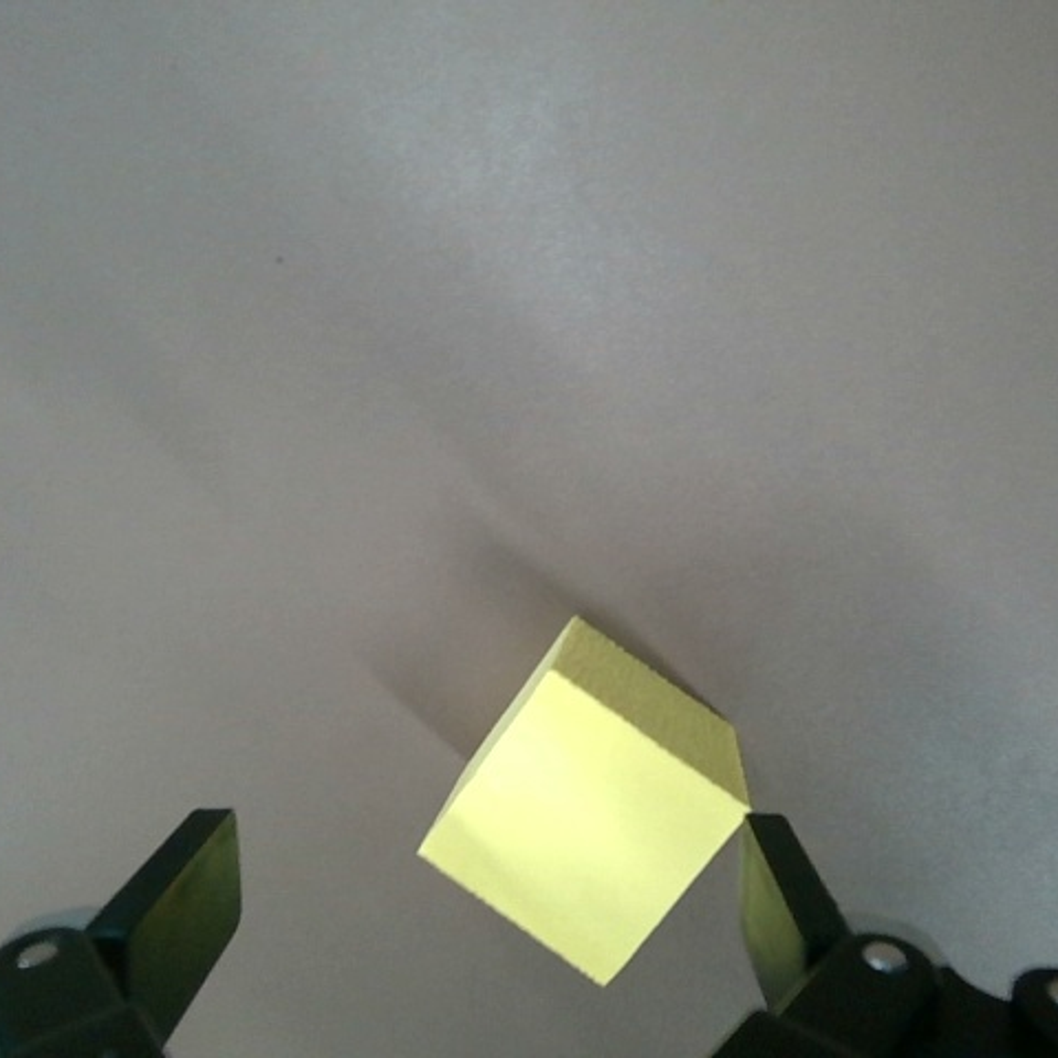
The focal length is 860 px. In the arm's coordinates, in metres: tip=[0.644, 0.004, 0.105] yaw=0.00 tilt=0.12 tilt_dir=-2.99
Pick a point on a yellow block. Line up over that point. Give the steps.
Yellow block: pixel (591, 827)
Spot straight below the gripper: (526, 765)
Error right in the image ≈ 0.016 m
Error up in the image ≈ -0.016 m
Image right, in the arm's axes = (cos(yaw), sin(yaw)) = (cos(0.00), sin(0.00)) = (1.000, 0.000)
Image up, in the arm's axes = (-sin(yaw), cos(yaw)) = (0.000, 1.000)
Move = error right × image right + error up × image up = 0.016 × (1.000, 0.000) + (-0.016) × (0.000, 1.000) = (0.016, -0.016) m
New position = tip + move = (0.644, 0.004) + (0.016, -0.016) = (0.660, -0.012) m
Distance to move = √(0.016² + (-0.016)²) = 0.023 m
Lined up before the move (within 0.02 m)? 0.023 ≥ 0.02, so no
